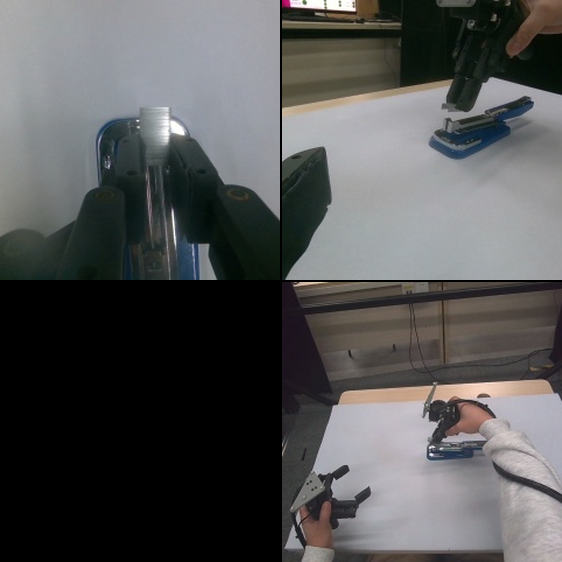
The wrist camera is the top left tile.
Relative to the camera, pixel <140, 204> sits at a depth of 7.5 centimeters.
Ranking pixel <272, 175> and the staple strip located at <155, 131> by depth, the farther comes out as pixel <272, 175>.
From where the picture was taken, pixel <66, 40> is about 16.8 centimeters away.
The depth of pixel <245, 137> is 15.9 centimeters.
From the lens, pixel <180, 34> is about 16.6 centimeters away.
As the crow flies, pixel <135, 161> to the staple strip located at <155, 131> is 2.1 centimeters.
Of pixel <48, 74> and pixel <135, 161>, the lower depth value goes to pixel <135, 161>.
